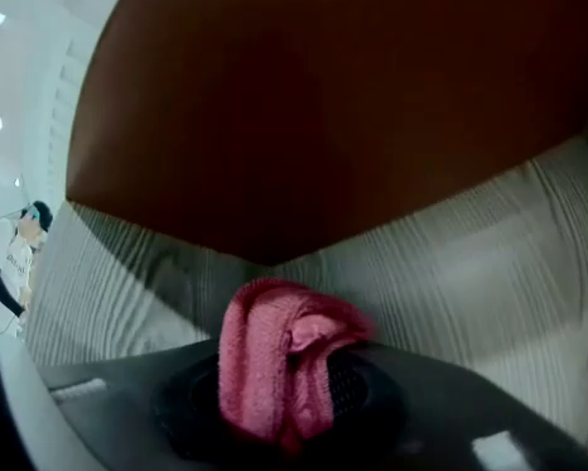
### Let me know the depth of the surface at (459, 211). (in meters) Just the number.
0.087

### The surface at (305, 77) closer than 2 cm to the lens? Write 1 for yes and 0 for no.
0

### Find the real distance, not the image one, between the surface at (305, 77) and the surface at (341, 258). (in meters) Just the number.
0.100

